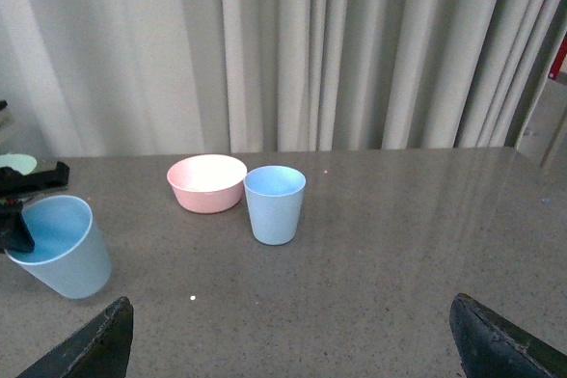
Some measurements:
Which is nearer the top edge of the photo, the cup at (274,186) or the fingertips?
the cup at (274,186)
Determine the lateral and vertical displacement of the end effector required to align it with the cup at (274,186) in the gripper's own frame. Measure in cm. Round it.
right 1 and down 15
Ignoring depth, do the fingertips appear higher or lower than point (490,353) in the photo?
higher
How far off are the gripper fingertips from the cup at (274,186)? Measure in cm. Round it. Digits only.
42
